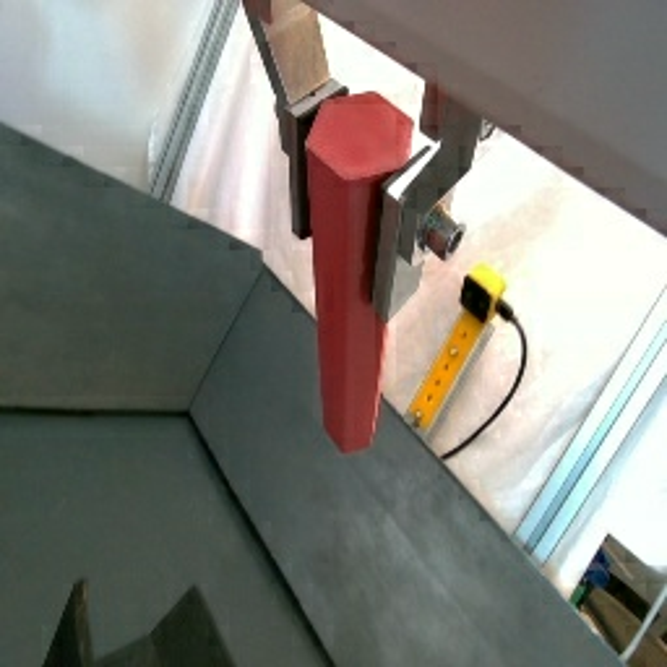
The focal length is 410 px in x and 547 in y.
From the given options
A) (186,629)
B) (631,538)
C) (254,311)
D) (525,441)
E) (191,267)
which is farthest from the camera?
(254,311)

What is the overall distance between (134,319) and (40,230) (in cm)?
11.5

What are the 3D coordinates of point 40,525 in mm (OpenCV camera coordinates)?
(-227, 113, 322)

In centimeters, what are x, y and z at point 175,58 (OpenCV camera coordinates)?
(-35.8, -49.9, 96.8)

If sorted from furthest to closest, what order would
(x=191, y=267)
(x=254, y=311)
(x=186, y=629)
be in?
(x=254, y=311)
(x=191, y=267)
(x=186, y=629)

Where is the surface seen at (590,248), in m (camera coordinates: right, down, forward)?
(0.327, -0.081, 0.500)

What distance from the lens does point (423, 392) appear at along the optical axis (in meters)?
0.561

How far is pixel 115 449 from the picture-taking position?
1.393ft

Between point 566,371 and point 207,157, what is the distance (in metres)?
0.800

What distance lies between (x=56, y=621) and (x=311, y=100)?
12.34 inches

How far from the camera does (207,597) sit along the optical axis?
0.363 metres

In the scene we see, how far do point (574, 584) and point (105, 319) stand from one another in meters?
0.576

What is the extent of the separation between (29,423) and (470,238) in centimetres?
54.6

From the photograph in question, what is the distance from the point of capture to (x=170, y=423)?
509mm

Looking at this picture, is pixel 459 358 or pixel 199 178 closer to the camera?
pixel 459 358

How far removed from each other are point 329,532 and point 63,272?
1.143 ft

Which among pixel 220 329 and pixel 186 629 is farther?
pixel 220 329

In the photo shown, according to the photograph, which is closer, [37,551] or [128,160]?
[37,551]

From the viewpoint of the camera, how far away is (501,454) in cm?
52.8

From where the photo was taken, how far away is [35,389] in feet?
1.282

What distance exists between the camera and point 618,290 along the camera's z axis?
47.8cm

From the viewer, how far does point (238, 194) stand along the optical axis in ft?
2.848

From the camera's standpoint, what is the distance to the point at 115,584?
12.73 inches
